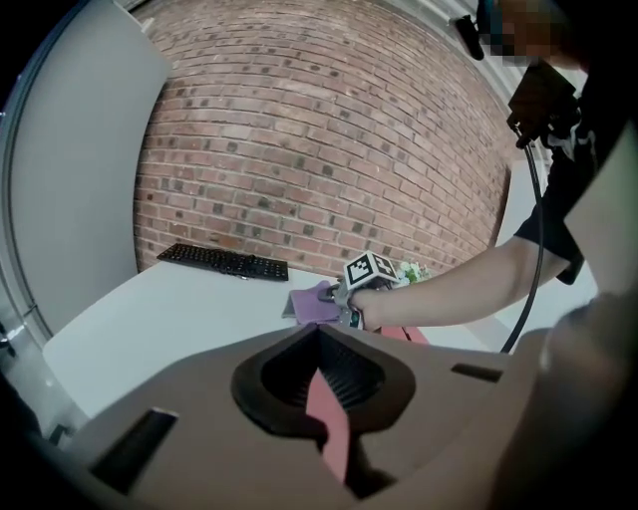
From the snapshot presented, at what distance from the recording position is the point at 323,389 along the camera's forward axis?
196 millimetres

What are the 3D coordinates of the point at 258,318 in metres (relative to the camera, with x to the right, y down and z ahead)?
(-0.133, 0.150, 0.314)

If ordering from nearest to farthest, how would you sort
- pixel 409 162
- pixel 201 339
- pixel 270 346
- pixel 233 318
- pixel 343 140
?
pixel 270 346 → pixel 201 339 → pixel 233 318 → pixel 343 140 → pixel 409 162

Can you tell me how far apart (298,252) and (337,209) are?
0.755 ft

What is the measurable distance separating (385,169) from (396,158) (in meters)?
0.08

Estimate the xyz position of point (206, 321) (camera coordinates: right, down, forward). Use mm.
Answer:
(-227, 142, 253)

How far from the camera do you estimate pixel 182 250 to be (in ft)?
1.38

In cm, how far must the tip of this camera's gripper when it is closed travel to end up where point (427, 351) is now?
7.0

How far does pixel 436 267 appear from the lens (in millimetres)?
748

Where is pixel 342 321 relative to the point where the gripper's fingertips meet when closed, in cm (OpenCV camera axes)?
(4.2, 8.4, 17.1)

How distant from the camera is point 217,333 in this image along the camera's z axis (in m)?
0.24

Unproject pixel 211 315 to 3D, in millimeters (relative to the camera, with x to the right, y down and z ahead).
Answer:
(-227, 136, 272)

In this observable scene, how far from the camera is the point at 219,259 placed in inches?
17.71

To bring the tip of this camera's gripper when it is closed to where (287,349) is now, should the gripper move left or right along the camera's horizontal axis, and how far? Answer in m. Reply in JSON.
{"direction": "left", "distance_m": 0.024}

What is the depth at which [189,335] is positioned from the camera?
20.8 centimetres

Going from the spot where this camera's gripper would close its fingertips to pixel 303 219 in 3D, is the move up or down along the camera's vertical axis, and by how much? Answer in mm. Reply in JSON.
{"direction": "up", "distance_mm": 179}

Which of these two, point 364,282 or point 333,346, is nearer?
point 333,346

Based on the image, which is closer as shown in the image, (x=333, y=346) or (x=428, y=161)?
(x=333, y=346)

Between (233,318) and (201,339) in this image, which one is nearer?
(201,339)

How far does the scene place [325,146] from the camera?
0.48 m

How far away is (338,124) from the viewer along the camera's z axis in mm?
459

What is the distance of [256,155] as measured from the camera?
464 mm

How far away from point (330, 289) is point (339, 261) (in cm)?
31.2

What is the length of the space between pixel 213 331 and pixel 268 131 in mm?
620

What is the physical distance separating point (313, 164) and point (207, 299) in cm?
53.6

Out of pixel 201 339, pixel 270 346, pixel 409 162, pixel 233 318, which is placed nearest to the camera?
pixel 270 346

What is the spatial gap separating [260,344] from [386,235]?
668 millimetres
